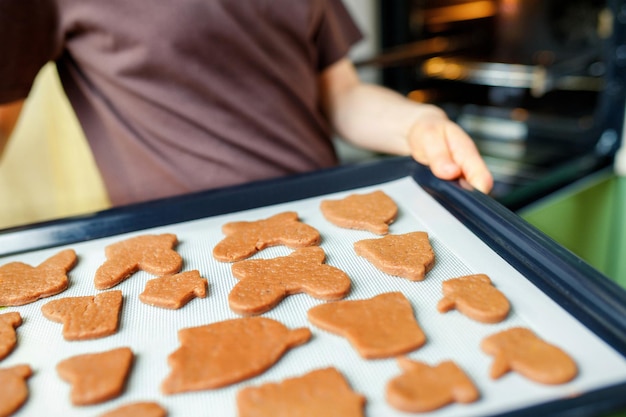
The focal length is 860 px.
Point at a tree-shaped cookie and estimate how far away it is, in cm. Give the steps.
Pixel: (227, 353)
Opposite edges: (163, 381), (307, 329)
Span in pixels = sqrt((307 - 163)**2 + (381 - 329)**2) = 153 px
Real span ~ 8.5 cm
Depth = focal length * real span / span in pixels = 860 * 8.5 / 153 = 47.8 cm
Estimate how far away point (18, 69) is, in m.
0.647
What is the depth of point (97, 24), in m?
0.653
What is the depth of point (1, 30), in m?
0.619
